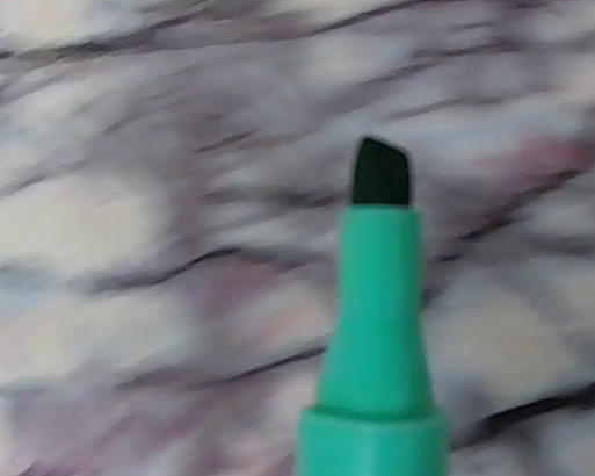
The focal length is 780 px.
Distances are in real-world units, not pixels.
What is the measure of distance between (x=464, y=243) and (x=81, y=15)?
153mm

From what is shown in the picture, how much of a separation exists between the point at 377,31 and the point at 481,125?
44mm

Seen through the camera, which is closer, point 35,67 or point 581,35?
point 581,35

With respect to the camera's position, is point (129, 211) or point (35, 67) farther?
point (35, 67)

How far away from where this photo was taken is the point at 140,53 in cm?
24.3

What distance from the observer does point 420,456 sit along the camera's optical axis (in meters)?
0.06

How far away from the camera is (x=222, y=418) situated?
0.20m

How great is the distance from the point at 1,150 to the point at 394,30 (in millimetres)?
133

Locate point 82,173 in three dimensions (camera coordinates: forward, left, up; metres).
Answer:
(0.234, 0.066, 0.019)

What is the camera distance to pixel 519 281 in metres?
0.19

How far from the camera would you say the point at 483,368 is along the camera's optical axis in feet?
0.61

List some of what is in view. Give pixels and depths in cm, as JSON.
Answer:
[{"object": "green marker", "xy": [368, 406], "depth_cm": 6.4}]

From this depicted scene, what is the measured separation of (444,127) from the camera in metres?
0.21

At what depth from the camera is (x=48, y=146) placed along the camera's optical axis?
24.1cm

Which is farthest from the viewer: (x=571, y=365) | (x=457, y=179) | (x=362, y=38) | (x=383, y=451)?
(x=362, y=38)

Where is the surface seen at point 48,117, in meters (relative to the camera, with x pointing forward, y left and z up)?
(0.245, 0.082, 0.038)

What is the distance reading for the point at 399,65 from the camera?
21.9 cm
